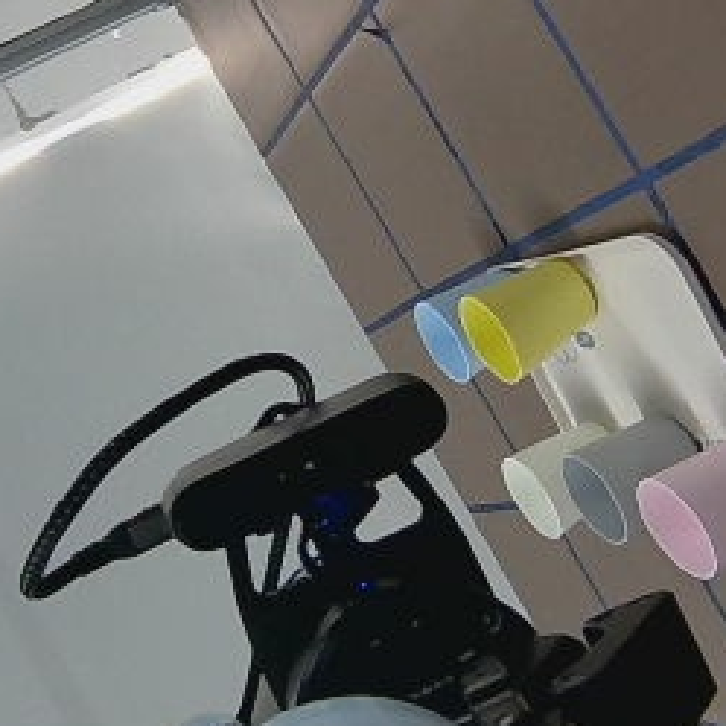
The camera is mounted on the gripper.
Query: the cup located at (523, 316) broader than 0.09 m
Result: No.
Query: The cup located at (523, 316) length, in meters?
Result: 0.101 m.
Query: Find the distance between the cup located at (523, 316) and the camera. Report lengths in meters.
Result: 1.021 m.
